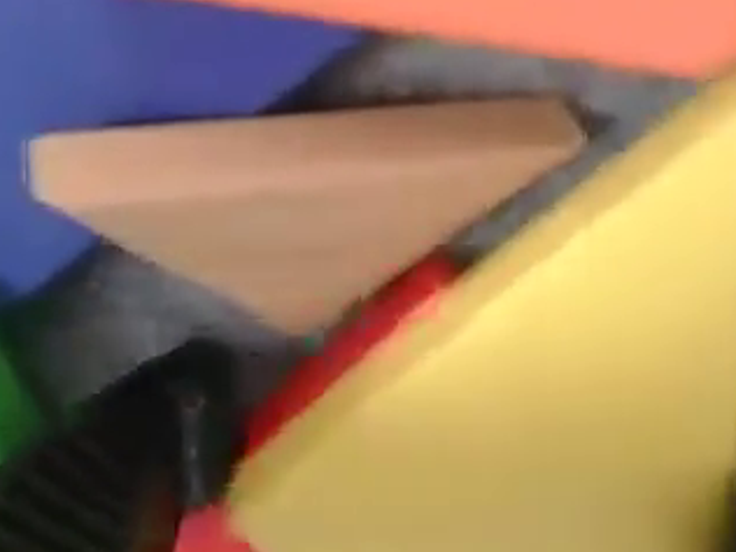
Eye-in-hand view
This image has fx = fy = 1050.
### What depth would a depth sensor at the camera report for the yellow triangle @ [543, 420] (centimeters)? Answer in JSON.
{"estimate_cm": 10.1}

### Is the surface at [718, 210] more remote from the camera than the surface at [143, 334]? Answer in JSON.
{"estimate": false}

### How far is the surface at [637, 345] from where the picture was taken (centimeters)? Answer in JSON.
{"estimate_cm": 9.7}

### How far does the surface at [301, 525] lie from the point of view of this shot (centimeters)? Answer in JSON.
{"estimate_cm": 10.8}

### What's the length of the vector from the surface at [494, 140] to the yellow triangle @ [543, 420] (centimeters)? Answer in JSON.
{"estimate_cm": 2.7}

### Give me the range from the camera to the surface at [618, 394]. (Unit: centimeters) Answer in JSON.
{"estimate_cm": 10.0}

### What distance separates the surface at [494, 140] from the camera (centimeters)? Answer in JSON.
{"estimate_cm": 9.2}

